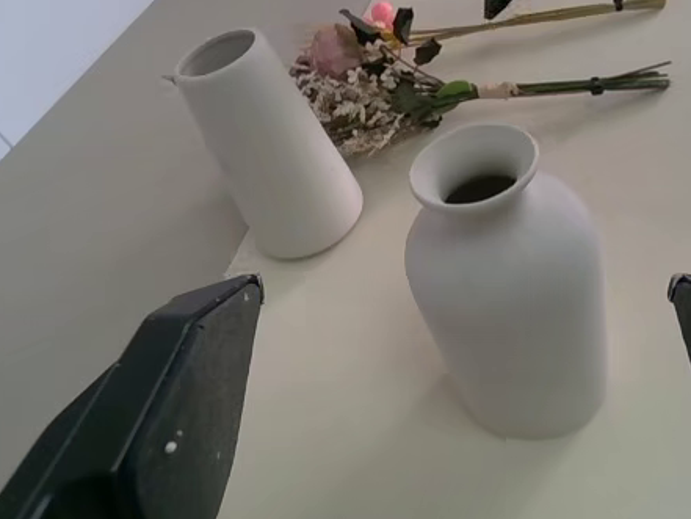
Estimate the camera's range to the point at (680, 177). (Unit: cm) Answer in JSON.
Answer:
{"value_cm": 35.2}
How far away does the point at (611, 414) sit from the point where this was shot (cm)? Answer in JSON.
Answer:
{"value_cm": 27.5}
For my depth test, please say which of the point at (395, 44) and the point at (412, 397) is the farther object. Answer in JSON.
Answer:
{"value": "point at (395, 44)"}
